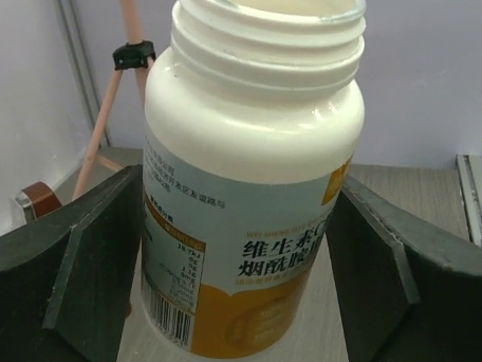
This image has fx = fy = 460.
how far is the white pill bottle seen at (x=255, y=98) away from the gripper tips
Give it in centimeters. Around 6.7 centimeters to the white pill bottle seen at (x=255, y=98).
